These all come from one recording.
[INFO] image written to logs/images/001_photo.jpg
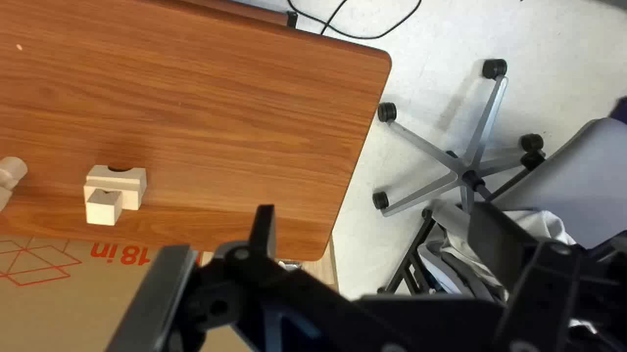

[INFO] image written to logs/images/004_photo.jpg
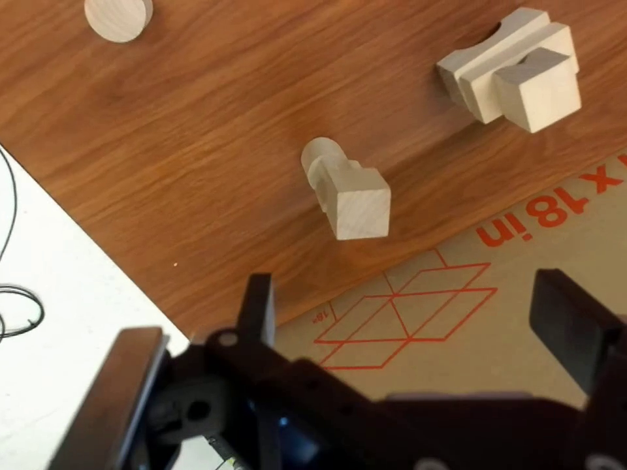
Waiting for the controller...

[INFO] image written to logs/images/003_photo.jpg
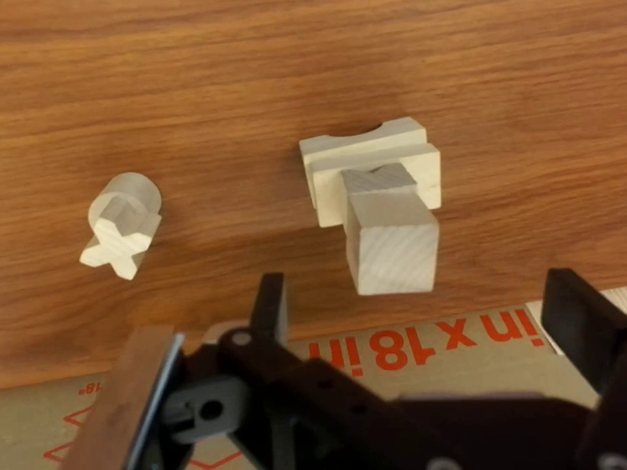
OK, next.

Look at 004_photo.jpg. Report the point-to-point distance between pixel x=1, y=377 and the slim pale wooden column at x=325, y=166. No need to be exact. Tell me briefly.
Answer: They're about 142cm apart.
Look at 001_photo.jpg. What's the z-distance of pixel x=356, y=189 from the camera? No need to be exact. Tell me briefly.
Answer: I'd say 150cm.
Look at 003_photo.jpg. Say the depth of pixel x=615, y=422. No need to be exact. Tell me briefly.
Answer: Depth: 8cm.
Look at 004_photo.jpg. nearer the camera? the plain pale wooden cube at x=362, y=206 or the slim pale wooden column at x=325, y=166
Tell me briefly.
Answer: That would be the plain pale wooden cube.
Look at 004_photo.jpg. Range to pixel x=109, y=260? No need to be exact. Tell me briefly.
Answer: Around 119cm.
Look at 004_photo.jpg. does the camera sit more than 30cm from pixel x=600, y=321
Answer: no
